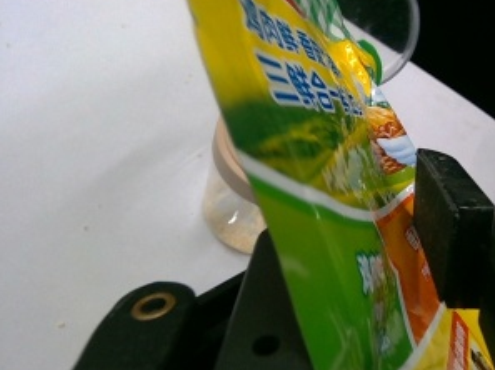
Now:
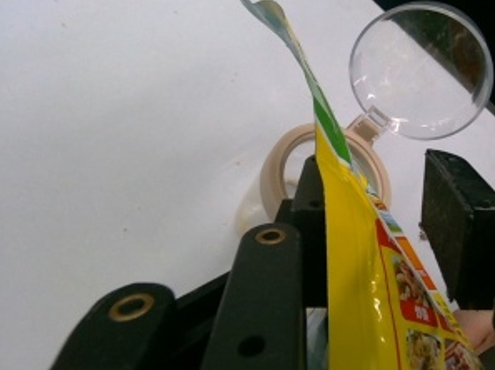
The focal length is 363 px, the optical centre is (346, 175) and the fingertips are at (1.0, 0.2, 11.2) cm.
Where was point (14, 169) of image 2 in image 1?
out of view
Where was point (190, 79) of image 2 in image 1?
[145, 83]
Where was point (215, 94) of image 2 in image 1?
[172, 95]
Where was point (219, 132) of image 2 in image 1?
[178, 128]
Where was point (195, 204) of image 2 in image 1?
[159, 196]
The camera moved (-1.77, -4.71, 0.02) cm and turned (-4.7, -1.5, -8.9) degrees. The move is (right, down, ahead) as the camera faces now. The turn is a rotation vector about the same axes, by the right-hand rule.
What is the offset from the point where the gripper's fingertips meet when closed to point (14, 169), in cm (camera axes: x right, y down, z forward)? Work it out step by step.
Same point in image 1: out of view, so can't triangulate
Depth by eye ≈ 22.5 cm
Right of the camera ≈ -20.8 cm
Down from the camera ≈ -0.4 cm
Offset = (right, down, depth) - fingertips = (-20.8, -0.4, 22.5) - (1.0, 0.2, 11.2) = (-21.8, -0.6, 11.3) cm
Is that point where the fingertips would close? no
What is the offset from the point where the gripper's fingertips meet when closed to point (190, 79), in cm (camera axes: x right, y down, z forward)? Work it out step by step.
Same point in image 1: (145, 83)
Lens distortion: small
With the camera's turn undone = (145, 83) rotated by (4.7, 1.5, 8.9) degrees = (171, 22)
Parallax in y = 22 - 79 = -57 px
Pixels from centre = 22 - 175 = -153 px
Depth = (focal length · move down - pixels from centre · move ahead) / parallax = (363 · (-4.71) - (-153) · 0.02) / (-57) = (-1709.73 - (-3.06)) / (-57) = -1706.67 / (-57) = 29.9 cm
Right of the camera = (x - centre x) · depth / focal length = (190 - 346) · 29.9 / 363 = -12.8 cm
Down from the camera = (y - centre y) · depth / focal length = (79 - 175) · 29.9 / 363 = -7.9 cm
Offset = (right, down, depth) - fingertips = (-12.8, -7.9, 29.9) - (1.0, 0.2, 11.2) = (-13.8, -8.1, 18.7) cm
Is that point where the fingertips would close? no
